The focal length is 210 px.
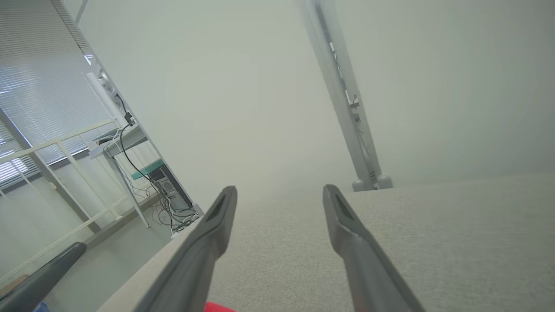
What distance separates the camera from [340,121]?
0.64m

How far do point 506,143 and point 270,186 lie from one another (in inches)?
28.78

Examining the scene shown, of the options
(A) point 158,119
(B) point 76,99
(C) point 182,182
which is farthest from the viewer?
(B) point 76,99

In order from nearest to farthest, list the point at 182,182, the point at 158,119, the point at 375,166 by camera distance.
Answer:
the point at 375,166, the point at 158,119, the point at 182,182

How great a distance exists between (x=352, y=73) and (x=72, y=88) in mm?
2674

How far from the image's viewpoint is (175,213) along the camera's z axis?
173.0 centimetres

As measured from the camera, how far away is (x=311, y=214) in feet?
1.35

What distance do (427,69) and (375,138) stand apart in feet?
0.67

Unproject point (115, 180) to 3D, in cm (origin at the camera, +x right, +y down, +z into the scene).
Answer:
(-167.0, 8.2, 217.3)

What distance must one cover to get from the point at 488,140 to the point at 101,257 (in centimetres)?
261.7

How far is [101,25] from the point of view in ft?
2.95

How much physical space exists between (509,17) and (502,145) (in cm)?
27.1

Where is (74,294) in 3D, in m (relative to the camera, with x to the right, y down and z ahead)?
(-1.585, 0.955, 1.589)

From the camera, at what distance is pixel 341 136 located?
25.80 inches

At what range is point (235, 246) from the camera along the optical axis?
415 millimetres

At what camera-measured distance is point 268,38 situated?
608 millimetres

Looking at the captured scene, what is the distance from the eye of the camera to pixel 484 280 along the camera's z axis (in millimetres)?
188

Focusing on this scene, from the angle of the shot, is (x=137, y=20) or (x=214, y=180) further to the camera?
(x=214, y=180)

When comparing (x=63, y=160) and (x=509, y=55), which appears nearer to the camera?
(x=509, y=55)

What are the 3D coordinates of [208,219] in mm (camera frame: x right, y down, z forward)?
(-27, 18, 84)

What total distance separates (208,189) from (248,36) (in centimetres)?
78.8

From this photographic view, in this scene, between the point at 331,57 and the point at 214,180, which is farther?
the point at 214,180

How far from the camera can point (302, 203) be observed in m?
0.47
